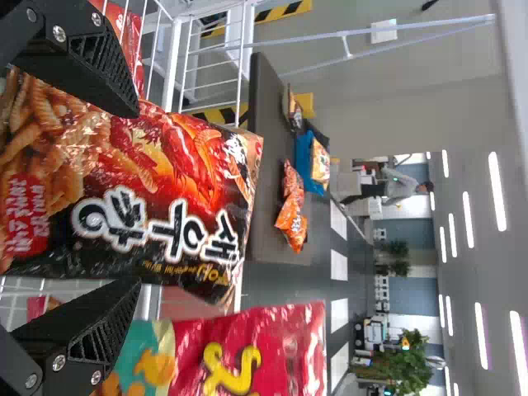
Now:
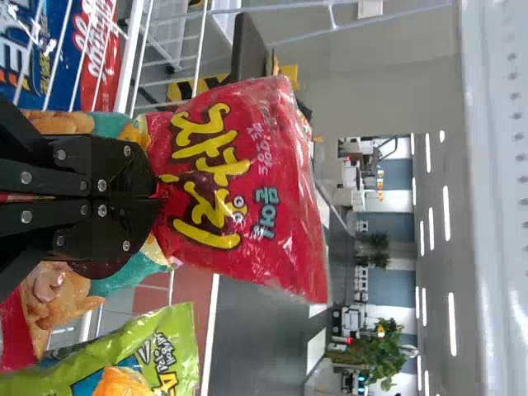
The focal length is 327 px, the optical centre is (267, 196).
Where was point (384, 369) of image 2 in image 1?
[411, 383]
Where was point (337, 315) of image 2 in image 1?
[359, 328]
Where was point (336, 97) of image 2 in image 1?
[352, 122]
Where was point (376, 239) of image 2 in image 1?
[395, 247]
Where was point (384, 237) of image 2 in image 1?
[403, 244]
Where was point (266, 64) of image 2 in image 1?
[282, 99]
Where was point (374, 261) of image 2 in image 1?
[395, 270]
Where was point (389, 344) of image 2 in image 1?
[415, 357]
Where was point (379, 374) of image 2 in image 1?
[406, 390]
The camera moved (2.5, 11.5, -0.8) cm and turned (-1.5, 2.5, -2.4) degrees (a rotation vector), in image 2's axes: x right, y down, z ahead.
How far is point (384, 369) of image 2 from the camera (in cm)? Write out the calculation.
In image 1: (411, 383)
Lens distortion: small
Without the rotation = (411, 383) rotated by (1.5, -2.5, 2.4) degrees = (385, 374)
Parallax in y = 374 − 369 = 5 px, too small to triangulate
Depth ≈ 695.9 cm
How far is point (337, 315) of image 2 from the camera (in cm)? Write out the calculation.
In image 1: (359, 328)
Lens distortion: small
Without the rotation = (359, 328) rotated by (1.5, -2.5, 2.4) degrees = (338, 320)
Parallax in y = 320 − 315 = 5 px, too small to triangulate
Depth ≈ 805.0 cm
